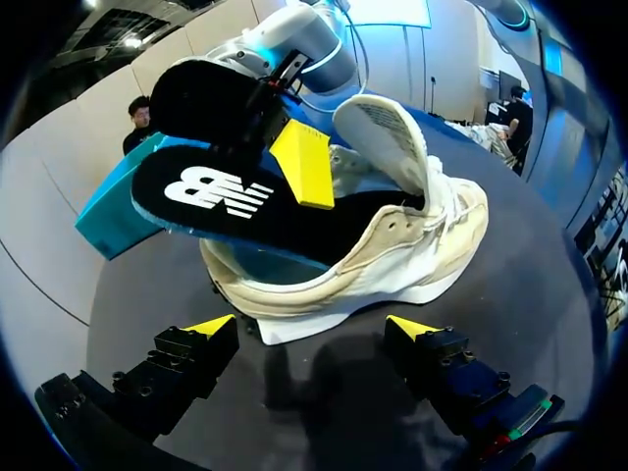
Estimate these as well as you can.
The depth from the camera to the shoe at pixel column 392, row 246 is 0.111 m.
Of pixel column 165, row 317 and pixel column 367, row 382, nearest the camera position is pixel column 367, row 382.
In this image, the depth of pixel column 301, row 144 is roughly 0.091 m.
